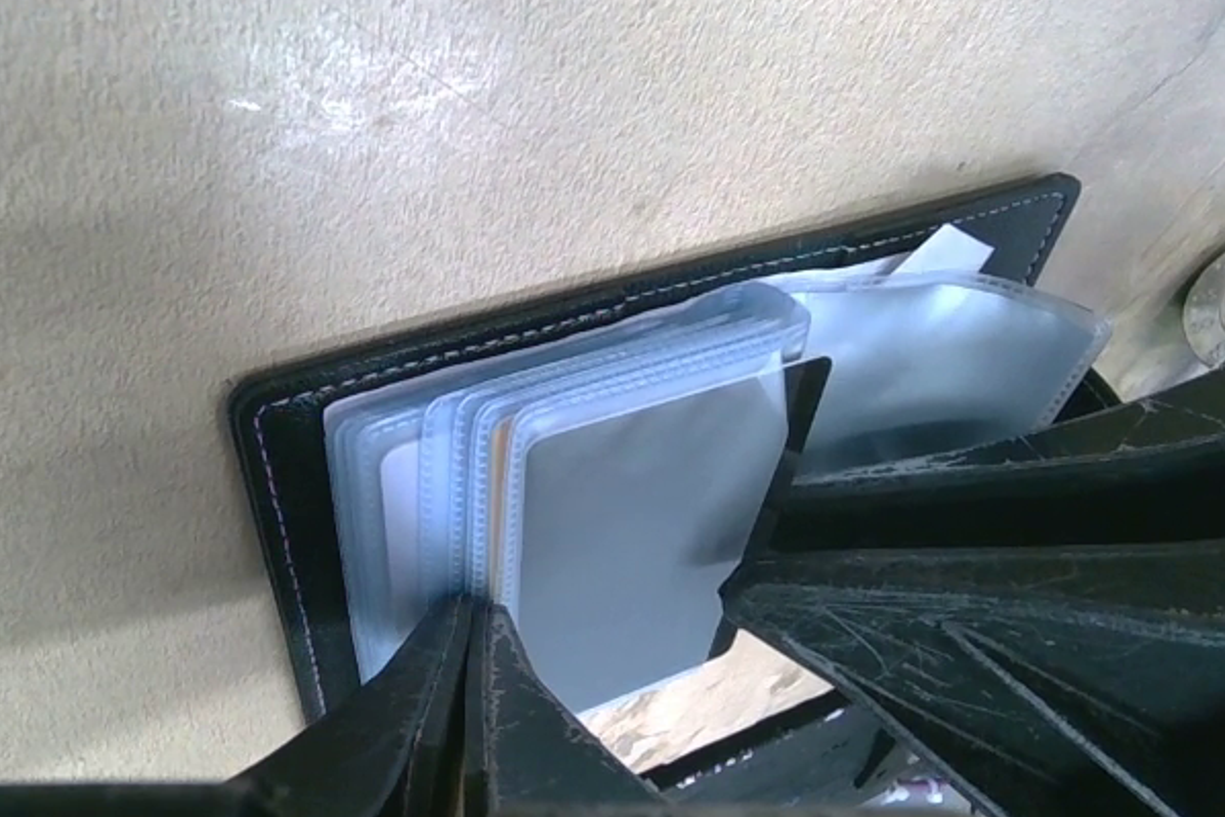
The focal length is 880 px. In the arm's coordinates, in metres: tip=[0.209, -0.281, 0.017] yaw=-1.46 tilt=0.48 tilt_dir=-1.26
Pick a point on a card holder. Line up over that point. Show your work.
Card holder: pixel (1012, 216)
Spot straight below the gripper: (436, 558)
Error right in the picture: about 0.115 m
Error up in the picture: about 0.045 m
Picture right, in the arm's axes = (cos(yaw), sin(yaw)) = (cos(-1.46), sin(-1.46)) = (0.111, -0.994)
Picture up, in the arm's axes = (-sin(yaw), cos(yaw)) = (0.994, 0.111)
Move = error right * picture right + error up * picture up = 0.115 * (0.111, -0.994) + 0.045 * (0.994, 0.111) = (0.057, -0.109) m
Goal = tip + move = (0.209, -0.281) + (0.057, -0.109) = (0.266, -0.390) m
Distance to move = sqrt(0.057^2 + (-0.109)^2) = 0.123 m
Already lined up (within 0.02 m)? 0.123 >= 0.02, so no
